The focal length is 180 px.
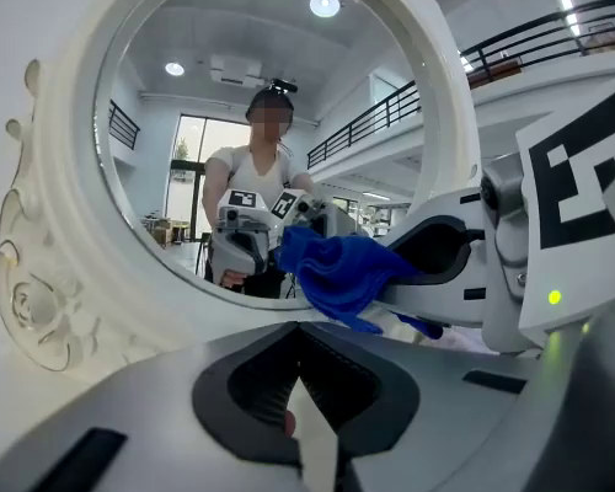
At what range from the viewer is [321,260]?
0.422 ft

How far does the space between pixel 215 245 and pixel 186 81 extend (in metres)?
6.378

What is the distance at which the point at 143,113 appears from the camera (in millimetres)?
3433

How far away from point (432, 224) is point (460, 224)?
0.84 inches

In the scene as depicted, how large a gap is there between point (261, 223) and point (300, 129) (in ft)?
23.083

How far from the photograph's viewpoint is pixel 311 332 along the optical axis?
0.095 m

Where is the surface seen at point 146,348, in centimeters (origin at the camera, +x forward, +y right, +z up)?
(11.2, -12.9, -8.7)

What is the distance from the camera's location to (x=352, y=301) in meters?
0.114

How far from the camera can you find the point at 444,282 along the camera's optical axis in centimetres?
9.8

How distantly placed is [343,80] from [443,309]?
594.5cm

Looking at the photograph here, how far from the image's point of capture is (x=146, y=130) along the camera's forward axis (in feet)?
12.018

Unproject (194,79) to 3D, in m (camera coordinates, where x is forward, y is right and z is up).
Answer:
(3.401, -3.050, 4.555)

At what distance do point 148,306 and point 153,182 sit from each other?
6.226m

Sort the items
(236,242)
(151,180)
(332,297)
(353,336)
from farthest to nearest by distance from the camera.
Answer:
(151,180), (236,242), (332,297), (353,336)

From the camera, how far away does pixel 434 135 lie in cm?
23.9

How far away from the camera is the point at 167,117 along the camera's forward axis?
12.899ft

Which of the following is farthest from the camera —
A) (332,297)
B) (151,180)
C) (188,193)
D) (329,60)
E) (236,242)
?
(188,193)

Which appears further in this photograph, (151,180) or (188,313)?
(151,180)

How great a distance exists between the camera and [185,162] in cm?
479.0

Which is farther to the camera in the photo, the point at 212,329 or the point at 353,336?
the point at 212,329

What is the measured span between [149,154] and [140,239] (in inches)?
250.02

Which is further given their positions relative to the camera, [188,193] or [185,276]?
[188,193]

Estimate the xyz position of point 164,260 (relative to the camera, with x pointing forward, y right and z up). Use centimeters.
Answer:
(13.3, -12.1, -1.4)
